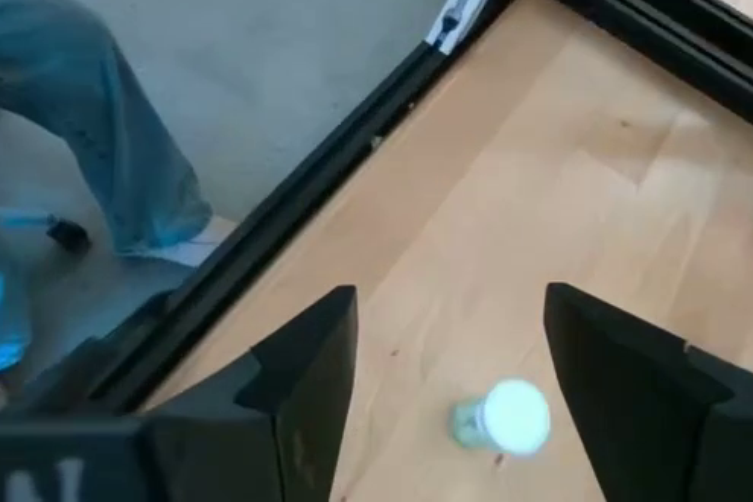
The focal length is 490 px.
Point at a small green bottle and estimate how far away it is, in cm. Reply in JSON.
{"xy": [502, 417], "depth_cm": 18.4}
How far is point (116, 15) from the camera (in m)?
1.290
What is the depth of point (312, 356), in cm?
7.3
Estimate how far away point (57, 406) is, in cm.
18.8
